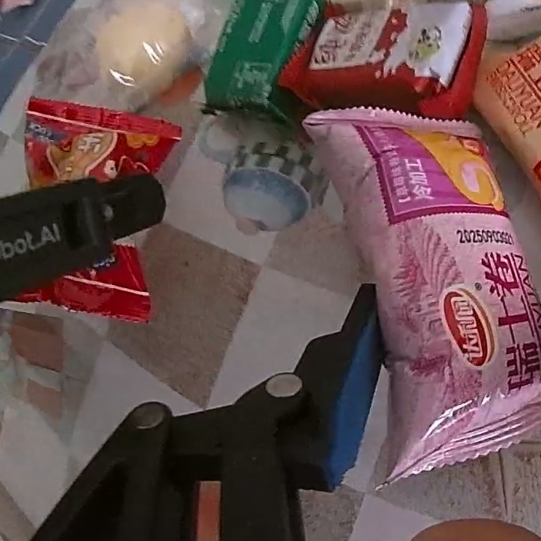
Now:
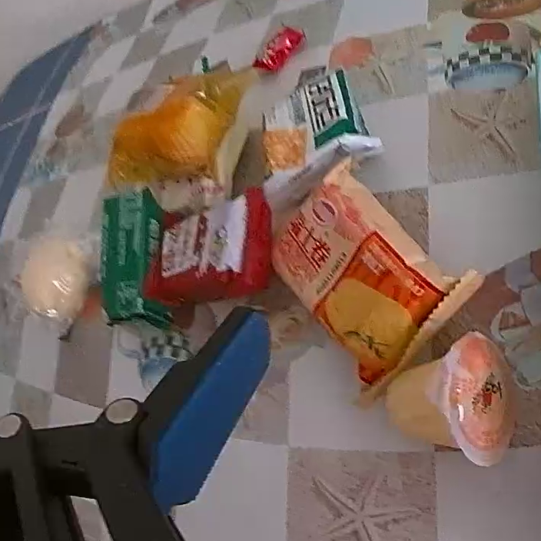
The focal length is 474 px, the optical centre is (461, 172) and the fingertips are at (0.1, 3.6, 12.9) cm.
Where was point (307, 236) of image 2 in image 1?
out of view
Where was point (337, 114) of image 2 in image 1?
out of view
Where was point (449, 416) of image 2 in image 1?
out of view
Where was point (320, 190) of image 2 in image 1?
out of view
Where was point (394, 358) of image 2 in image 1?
out of view
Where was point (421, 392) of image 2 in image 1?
out of view
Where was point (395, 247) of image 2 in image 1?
out of view
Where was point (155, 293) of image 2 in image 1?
[291, 86]
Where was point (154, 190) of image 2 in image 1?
out of view
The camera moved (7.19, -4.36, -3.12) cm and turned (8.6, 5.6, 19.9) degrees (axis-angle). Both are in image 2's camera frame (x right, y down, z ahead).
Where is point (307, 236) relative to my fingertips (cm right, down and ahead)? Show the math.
Same point in image 1: out of view, so can't triangulate
Depth by eye ≈ 20.0 cm
Right of the camera ≈ -6.8 cm
Down from the camera ≈ 2.8 cm
From the fingertips = (right, down, depth) - fingertips = (-6.8, 2.8, 20.0) - (0.1, 3.6, 12.9) = (-6.9, -0.8, 7.1) cm
Between the fingers? no
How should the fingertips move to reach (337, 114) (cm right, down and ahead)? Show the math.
Same point in image 1: out of view, so can't triangulate
Depth by eye ≈ 23.3 cm
Right of the camera ≈ -6.3 cm
Down from the camera ≈ -2.9 cm
From the fingertips = (right, down, depth) - fingertips = (-6.3, -2.9, 23.3) - (0.1, 3.6, 12.9) = (-6.4, -6.5, 10.4) cm
Between the fingers? no
